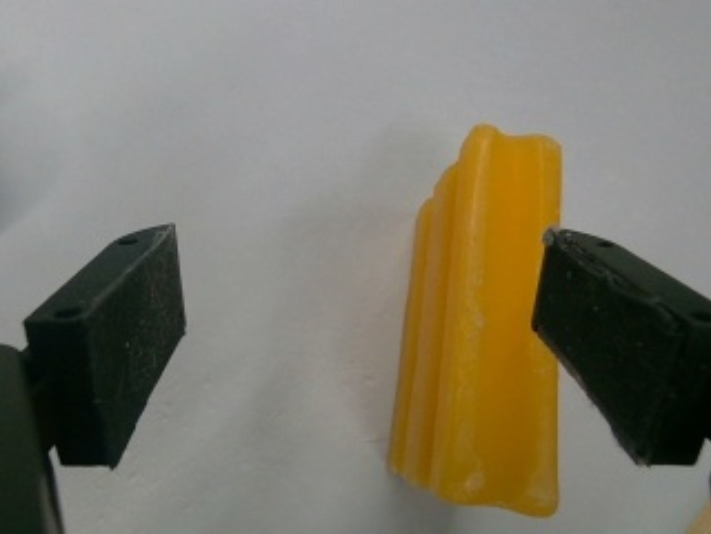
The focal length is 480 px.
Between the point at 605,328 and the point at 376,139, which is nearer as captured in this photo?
the point at 605,328

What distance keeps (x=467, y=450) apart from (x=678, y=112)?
21.9cm

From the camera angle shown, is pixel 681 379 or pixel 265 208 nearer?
pixel 681 379

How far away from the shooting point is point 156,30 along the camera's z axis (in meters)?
0.23

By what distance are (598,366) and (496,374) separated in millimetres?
41

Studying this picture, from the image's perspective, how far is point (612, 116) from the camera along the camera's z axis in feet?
0.79

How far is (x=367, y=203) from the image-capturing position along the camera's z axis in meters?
0.21

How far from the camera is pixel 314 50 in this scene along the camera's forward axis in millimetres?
234

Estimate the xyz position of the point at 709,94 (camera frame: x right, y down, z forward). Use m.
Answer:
(0.178, -0.087, 0.252)

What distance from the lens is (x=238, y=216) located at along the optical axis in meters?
0.20

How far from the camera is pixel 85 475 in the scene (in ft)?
0.55

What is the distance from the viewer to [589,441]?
0.633ft

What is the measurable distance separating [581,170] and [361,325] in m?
0.13

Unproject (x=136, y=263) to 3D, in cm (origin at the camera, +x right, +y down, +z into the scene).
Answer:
(-3.9, -0.1, 8.4)

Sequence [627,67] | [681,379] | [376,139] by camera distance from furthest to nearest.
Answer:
[627,67] → [376,139] → [681,379]

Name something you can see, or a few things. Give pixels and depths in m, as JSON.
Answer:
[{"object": "block", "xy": [483, 334], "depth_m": 0.130}]

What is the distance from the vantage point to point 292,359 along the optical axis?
0.19 metres

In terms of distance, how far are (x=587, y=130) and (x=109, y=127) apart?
223 millimetres
